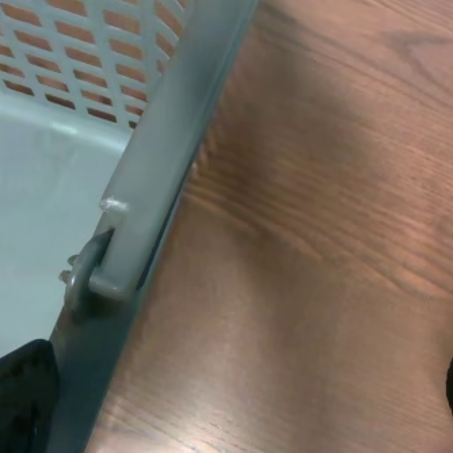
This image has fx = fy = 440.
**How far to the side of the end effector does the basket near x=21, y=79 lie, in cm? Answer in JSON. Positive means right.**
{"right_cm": -17.6}

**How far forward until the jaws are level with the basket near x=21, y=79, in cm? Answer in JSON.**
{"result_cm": 27.2}

